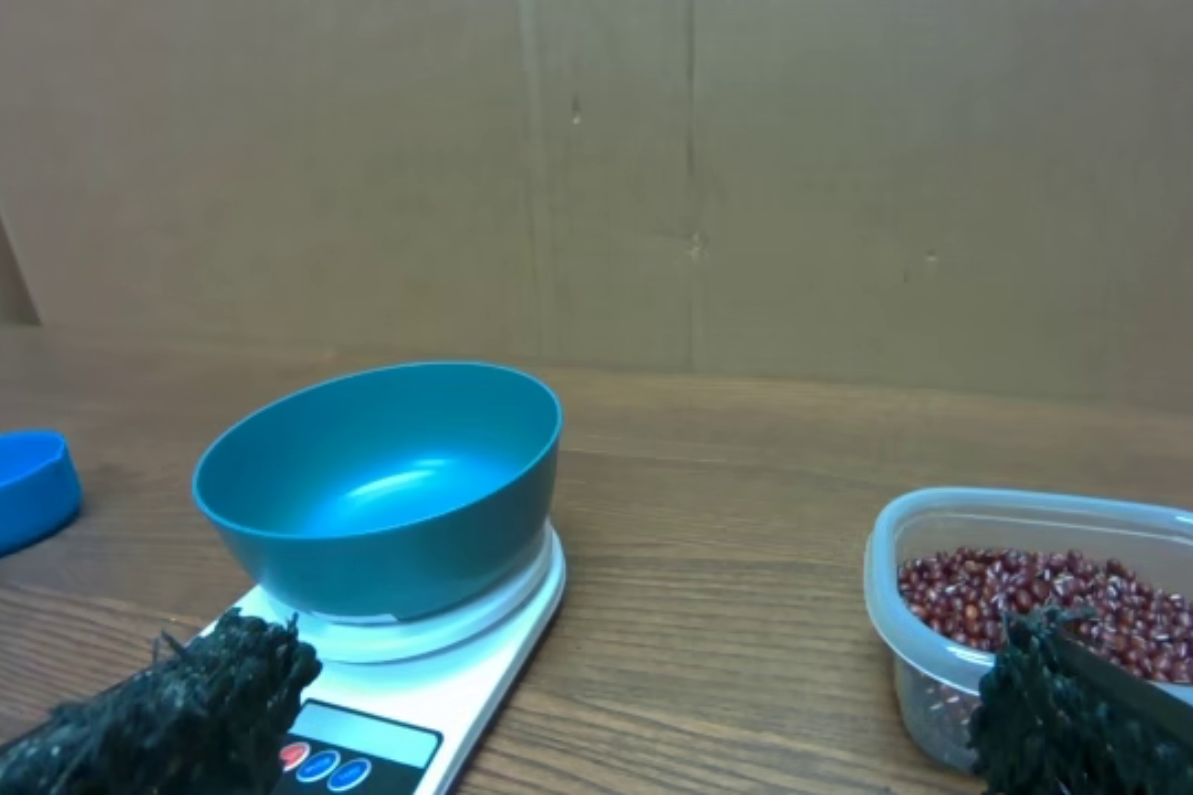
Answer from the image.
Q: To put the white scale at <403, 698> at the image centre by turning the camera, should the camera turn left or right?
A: left
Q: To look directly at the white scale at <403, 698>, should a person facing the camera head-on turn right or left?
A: right
